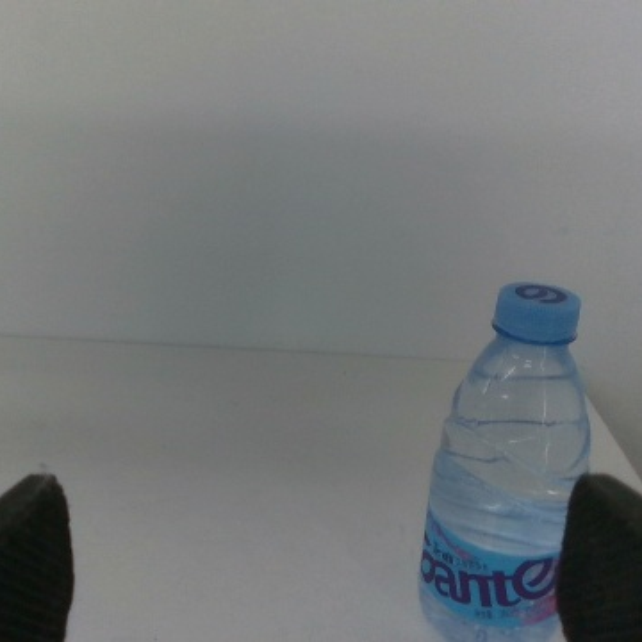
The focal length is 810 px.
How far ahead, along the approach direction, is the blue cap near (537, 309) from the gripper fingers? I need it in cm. 19.1 cm more.
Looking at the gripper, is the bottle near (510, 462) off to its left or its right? For the bottle near (510, 462), it's right.
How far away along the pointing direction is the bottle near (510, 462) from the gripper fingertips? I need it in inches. About 7.3 in along the axis.
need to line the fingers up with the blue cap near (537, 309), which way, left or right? right
